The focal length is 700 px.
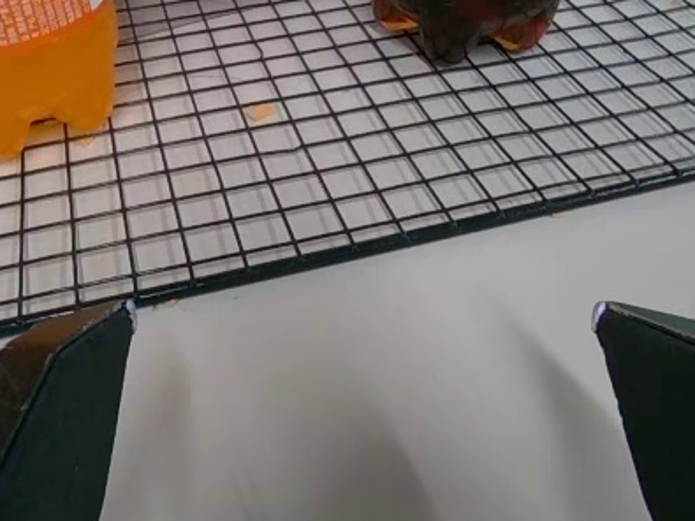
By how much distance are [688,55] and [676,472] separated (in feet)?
0.619

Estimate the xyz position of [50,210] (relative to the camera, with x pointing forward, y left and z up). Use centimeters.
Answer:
(18.0, 7.9, 1.3)

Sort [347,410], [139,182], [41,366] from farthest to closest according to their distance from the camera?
[139,182] → [347,410] → [41,366]

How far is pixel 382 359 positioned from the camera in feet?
0.475

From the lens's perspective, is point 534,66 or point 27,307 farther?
point 534,66

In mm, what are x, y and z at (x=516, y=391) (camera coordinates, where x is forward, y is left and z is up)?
(139, -33, -26)

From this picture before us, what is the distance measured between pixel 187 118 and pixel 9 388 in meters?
0.151

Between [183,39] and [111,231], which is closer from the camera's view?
[111,231]

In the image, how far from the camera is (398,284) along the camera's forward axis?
0.524ft

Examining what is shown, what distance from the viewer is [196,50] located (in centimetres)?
23.9

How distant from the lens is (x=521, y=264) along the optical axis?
0.538ft

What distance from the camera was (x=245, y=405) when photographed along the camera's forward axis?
0.137 meters

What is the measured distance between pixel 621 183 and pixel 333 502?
0.113m

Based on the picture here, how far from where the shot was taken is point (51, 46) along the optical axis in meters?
0.175

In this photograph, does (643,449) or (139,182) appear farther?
(139,182)

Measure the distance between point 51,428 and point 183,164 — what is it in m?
0.131

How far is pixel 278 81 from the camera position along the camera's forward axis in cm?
22.4

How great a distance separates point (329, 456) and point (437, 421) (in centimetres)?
2.2

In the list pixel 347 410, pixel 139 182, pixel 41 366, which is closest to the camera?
pixel 41 366

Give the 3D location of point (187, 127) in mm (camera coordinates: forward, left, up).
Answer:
(206, 48, 40)

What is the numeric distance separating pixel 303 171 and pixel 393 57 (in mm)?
68

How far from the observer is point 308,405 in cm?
13.7

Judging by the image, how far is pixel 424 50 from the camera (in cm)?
22.9
